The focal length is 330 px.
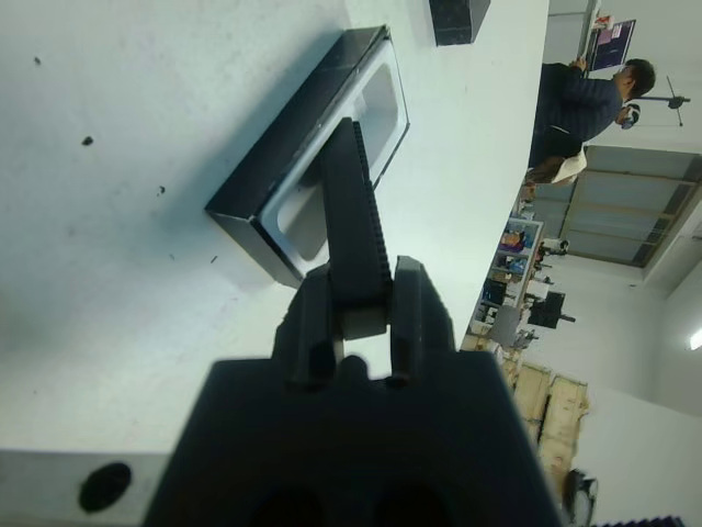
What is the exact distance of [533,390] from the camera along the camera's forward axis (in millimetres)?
3617

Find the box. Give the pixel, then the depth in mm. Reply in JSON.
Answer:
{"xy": [280, 182], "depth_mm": 110}

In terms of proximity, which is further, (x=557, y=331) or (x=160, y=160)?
(x=557, y=331)

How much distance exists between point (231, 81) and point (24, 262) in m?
0.081

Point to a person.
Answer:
[588,98]

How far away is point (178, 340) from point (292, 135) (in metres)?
0.085

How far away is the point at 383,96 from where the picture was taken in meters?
0.162

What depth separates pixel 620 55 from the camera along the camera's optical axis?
124.41 inches

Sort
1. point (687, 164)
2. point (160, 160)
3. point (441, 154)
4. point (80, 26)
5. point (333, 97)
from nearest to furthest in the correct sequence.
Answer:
point (80, 26)
point (160, 160)
point (333, 97)
point (441, 154)
point (687, 164)

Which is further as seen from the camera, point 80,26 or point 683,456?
point 683,456

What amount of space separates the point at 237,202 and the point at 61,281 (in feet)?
0.169

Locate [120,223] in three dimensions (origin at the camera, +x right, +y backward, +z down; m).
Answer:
(-0.069, -0.092, -0.017)

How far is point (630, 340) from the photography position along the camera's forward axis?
4492 millimetres

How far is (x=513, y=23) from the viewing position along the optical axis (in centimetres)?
41.1

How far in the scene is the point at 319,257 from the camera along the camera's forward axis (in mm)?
141

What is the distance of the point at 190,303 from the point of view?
0.385 feet

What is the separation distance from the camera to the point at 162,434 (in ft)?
0.397

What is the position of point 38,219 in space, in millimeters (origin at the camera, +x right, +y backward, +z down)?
(-78, -77, -15)

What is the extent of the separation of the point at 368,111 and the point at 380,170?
0.035 m
